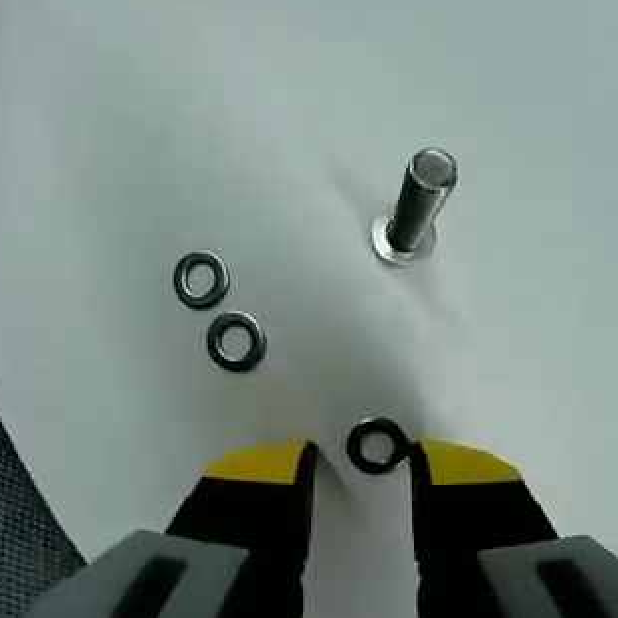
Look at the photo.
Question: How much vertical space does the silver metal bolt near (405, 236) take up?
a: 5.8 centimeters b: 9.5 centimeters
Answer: a: 5.8 centimeters

